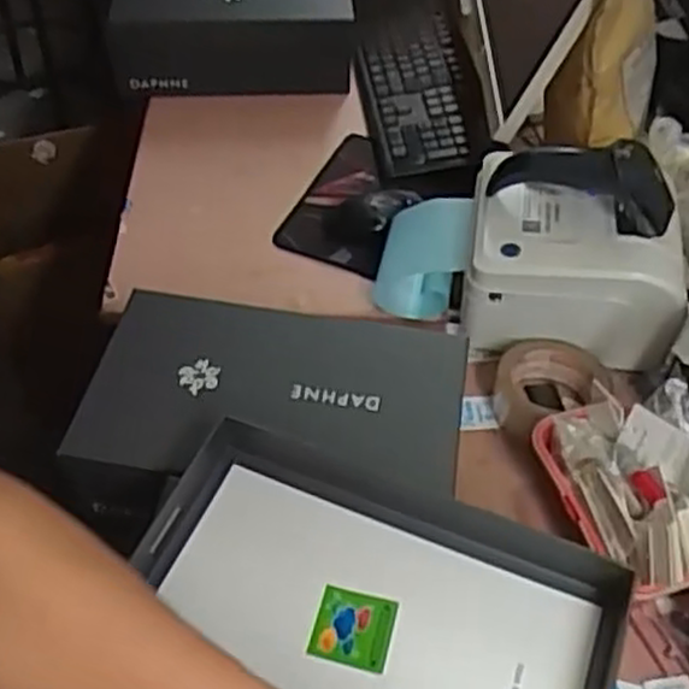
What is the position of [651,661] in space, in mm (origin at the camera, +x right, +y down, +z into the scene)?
(227, 235, 685)

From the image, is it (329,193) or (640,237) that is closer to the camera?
(640,237)

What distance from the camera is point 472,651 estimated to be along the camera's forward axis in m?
0.615

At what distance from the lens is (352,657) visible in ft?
1.904

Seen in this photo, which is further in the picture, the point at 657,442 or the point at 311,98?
the point at 311,98

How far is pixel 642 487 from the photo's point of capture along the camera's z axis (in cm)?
69.9

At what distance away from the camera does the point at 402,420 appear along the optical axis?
0.713 m

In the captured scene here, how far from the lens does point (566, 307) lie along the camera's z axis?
0.797 m

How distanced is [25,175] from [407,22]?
2.419ft

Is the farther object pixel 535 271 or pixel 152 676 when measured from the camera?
pixel 535 271

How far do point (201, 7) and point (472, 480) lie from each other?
25.95 inches

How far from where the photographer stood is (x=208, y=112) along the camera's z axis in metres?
1.085

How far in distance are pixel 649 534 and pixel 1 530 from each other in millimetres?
458

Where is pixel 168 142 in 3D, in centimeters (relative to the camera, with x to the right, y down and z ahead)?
(-21.2, -24.2, 106.4)

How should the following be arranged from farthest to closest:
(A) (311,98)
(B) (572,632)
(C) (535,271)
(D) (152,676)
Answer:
(A) (311,98), (C) (535,271), (B) (572,632), (D) (152,676)

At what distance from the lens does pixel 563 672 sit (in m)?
0.603

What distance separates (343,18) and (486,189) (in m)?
0.347

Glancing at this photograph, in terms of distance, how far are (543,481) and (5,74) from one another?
183.7 cm

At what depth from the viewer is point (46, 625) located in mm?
402

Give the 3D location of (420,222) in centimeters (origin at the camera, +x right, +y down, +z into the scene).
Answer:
(7.8, -12.5, 91.5)

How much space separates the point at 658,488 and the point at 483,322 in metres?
0.223

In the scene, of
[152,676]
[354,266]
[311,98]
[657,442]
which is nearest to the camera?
[152,676]

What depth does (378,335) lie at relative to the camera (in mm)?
782
